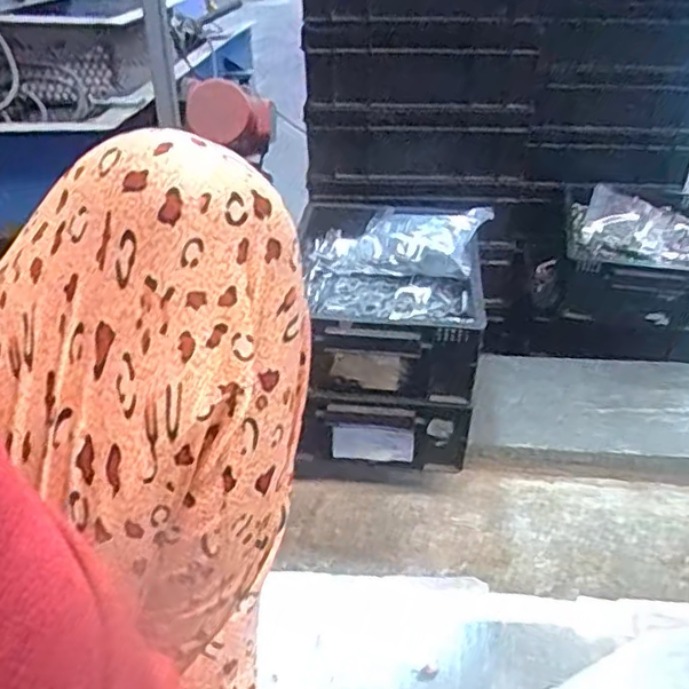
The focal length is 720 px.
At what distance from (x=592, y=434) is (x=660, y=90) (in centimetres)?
72.0

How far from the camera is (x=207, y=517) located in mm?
321

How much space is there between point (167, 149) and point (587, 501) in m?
0.81

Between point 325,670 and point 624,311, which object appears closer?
point 325,670

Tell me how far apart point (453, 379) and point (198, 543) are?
53.0 centimetres

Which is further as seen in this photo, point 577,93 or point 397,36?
point 577,93

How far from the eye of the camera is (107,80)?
1244 mm

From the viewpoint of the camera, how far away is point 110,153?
29.6cm

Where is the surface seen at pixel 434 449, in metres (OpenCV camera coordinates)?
(0.111, 0.130, 0.890)

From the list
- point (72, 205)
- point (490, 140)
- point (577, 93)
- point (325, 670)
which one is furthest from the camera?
point (577, 93)

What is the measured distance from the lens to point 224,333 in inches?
11.67

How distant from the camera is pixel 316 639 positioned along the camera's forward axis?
0.60 metres

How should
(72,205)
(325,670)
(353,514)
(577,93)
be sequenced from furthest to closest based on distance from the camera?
(577,93) > (353,514) > (325,670) > (72,205)

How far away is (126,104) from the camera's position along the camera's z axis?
125.4cm

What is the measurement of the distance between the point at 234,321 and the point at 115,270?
51mm

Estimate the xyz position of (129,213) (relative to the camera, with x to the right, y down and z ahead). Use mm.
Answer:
(-85, -52, 286)

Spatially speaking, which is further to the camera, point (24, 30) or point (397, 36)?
point (24, 30)

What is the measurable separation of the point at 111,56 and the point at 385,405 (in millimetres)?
799

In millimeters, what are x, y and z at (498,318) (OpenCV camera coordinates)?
(272, -46, 1272)

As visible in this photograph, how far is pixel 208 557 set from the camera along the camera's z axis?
13.03 inches

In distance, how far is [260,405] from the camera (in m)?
0.32

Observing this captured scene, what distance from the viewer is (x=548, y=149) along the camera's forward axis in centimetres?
141.9

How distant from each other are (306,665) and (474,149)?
83.7 centimetres
